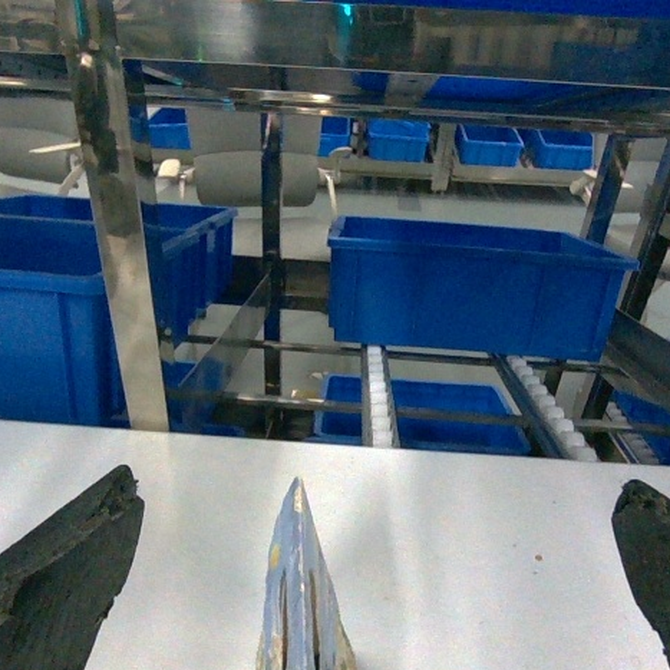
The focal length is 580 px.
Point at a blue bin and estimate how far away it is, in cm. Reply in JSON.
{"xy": [550, 294], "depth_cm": 88.2}
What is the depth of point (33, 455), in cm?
50.1
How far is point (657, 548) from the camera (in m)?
0.089
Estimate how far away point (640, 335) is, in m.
0.934
